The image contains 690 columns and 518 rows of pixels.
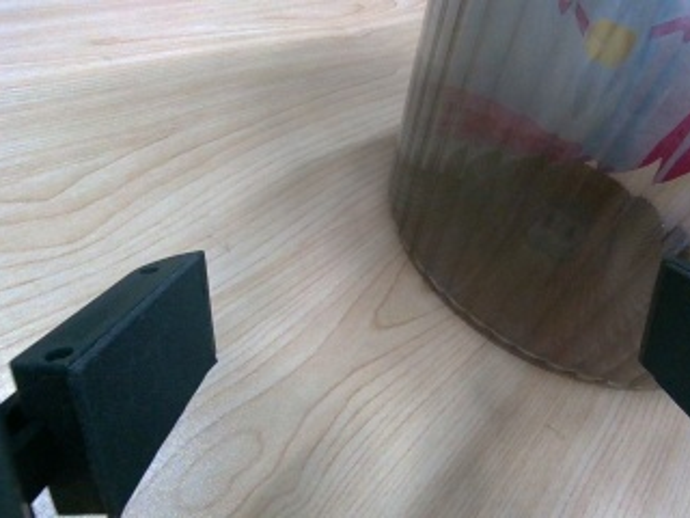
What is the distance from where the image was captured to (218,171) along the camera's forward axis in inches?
8.15

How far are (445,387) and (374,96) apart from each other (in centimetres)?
19.0

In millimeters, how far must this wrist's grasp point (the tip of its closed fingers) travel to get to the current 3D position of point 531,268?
51

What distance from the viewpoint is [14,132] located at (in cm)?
20.1

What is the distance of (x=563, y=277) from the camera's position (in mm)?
139

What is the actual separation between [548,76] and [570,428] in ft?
0.360

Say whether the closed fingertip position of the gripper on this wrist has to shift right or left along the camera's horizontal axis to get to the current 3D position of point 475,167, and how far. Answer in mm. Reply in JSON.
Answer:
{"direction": "right", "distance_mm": 22}

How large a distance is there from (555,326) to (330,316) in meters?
0.076

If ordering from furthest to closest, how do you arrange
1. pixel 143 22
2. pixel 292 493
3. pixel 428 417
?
pixel 143 22 > pixel 428 417 > pixel 292 493

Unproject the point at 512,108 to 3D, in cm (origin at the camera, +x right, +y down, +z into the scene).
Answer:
(4.7, -4.2, 12.7)

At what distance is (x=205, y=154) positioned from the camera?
214mm

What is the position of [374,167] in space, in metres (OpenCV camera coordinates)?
(0.015, -0.045, 0.230)

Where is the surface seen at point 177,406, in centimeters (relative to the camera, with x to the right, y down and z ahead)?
(-3.0, 2.7, 8.7)

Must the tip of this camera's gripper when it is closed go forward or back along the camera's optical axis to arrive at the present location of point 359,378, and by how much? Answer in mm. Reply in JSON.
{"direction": "forward", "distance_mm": 37}

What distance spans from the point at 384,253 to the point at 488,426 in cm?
7.7

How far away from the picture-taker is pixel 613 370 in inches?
6.04

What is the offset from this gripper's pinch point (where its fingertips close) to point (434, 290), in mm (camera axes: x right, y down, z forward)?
(16, 5, 67)

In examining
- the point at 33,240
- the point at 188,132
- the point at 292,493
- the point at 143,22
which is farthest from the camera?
the point at 143,22

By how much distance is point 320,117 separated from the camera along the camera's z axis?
0.828ft

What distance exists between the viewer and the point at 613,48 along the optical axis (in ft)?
0.336

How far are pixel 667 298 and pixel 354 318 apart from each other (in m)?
0.100

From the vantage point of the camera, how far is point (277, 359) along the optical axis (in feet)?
0.491

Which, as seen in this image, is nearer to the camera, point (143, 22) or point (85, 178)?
point (85, 178)

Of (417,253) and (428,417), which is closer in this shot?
(428,417)

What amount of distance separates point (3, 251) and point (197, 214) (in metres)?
0.062

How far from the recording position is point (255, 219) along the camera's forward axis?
0.191m

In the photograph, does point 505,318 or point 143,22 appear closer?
point 505,318
